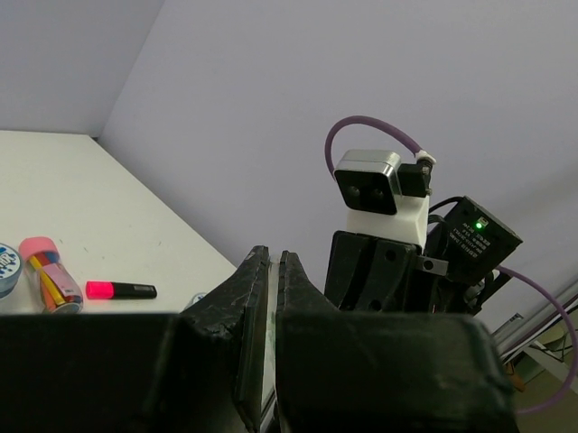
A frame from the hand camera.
Question: For this photo, is the pink-orange tube located at <50, 284> or the pink-capped highlighter located at <120, 290> closer to the camera?
Answer: the pink-orange tube

Question: For this photo, is pixel <519, 78> or pixel <126, 105> closer to the camera?
Answer: pixel <519, 78>

Question: For this photo, is pixel <51, 235> or pixel <228, 184> closer to the camera?
Answer: pixel <51, 235>

